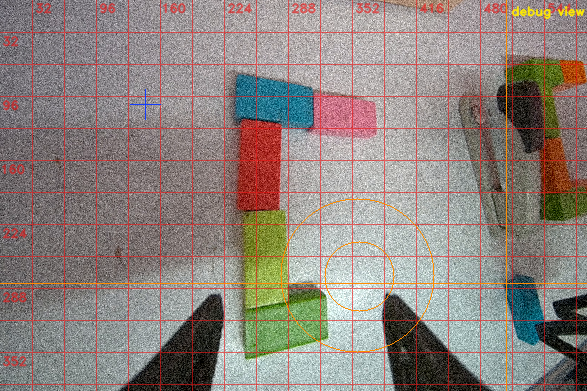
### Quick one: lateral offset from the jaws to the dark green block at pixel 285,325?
left: 11 millimetres

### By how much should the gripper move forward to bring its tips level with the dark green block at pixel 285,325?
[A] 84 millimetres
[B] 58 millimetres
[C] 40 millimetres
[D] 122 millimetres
C

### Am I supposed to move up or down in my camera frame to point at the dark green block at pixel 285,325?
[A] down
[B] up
A

